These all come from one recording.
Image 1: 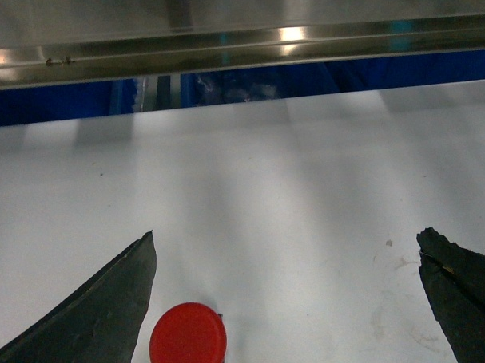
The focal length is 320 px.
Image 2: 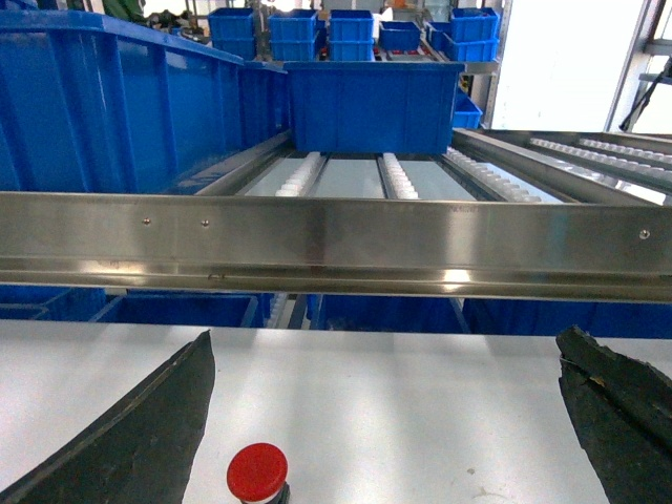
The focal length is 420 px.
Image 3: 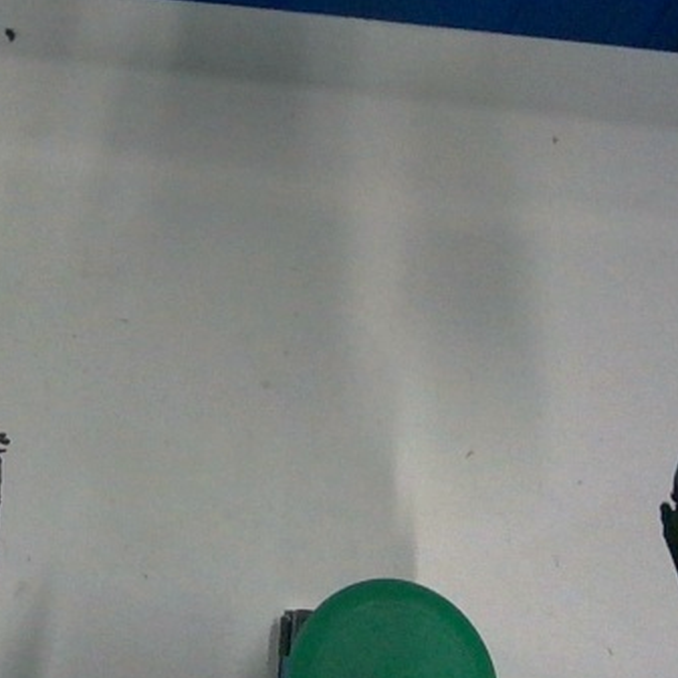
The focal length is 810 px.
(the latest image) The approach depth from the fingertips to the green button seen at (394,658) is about 1.1 centimetres.
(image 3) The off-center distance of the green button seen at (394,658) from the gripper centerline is 1.4 centimetres right.
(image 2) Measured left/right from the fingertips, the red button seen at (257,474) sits 6.0 centimetres left.
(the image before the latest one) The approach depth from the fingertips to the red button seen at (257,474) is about 7.9 centimetres.
